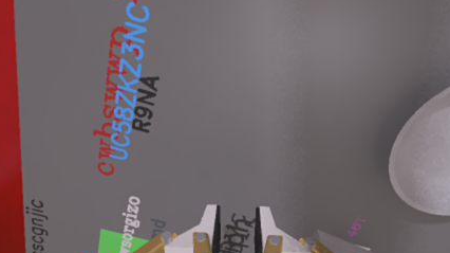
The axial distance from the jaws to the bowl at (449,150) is 3.1 cm.
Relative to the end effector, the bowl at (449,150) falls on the right.
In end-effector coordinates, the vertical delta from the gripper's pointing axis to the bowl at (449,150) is 3.0 cm up.
